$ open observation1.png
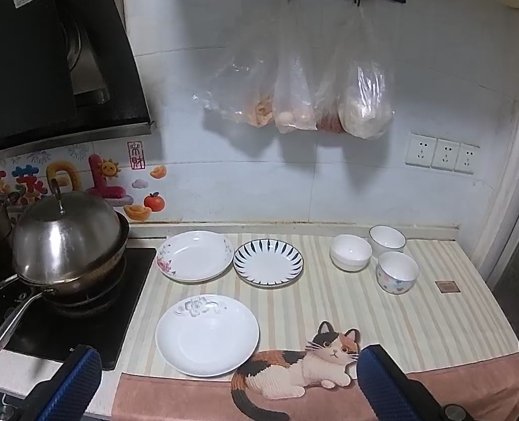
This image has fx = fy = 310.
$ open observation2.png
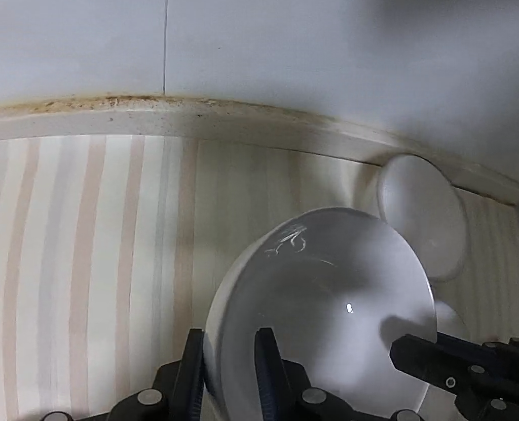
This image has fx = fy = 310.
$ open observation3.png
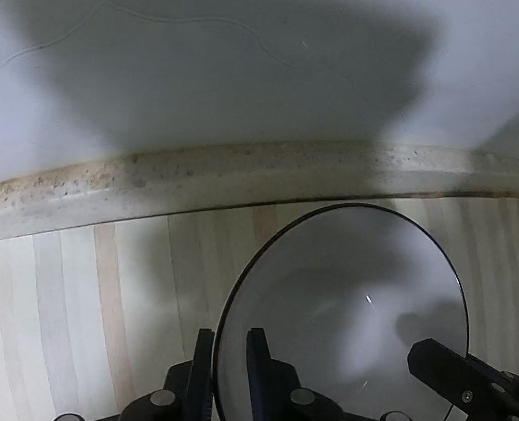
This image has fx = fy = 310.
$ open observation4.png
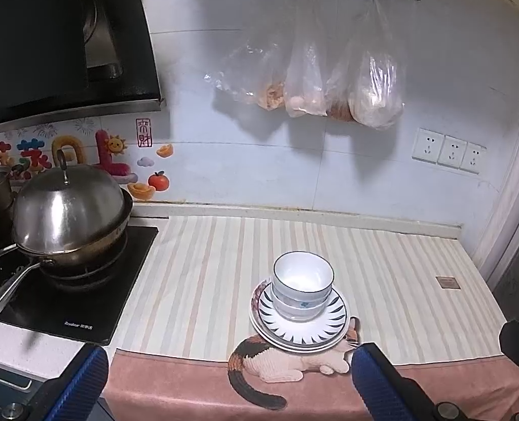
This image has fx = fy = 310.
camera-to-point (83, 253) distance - 0.567 m
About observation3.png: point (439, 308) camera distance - 0.128 m
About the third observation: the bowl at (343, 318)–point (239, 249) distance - 0.071 m
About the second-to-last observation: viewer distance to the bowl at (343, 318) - 0.150 m
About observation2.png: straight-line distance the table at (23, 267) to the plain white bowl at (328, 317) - 0.263 m
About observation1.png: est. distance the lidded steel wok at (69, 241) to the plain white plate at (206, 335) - 0.357 m
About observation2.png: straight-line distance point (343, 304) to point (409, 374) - 0.057 m
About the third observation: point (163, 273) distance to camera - 0.166 m
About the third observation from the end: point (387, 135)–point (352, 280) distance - 0.231 m
